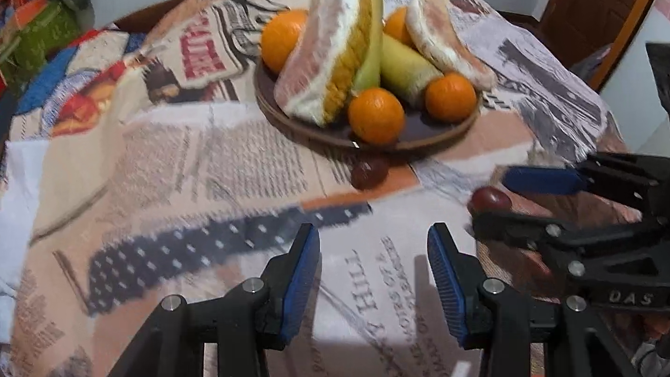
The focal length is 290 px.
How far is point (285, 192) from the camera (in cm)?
16.2
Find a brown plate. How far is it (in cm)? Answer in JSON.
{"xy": [422, 131], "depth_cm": 19.3}
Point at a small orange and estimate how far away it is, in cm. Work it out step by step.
Position in the image: (375, 112)
Edges: (351, 102), (401, 130)
Apparent size = √((401 - 351)² + (130 - 102)²) = 57 px
True size ≈ 3.3 cm
Depth = focal length · true size / apparent size = 290 · 3.3 / 57 = 16.8 cm
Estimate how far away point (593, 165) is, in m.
0.153
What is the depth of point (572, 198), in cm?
18.4
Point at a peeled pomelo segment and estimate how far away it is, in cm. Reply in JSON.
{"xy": [313, 85], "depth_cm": 16.8}
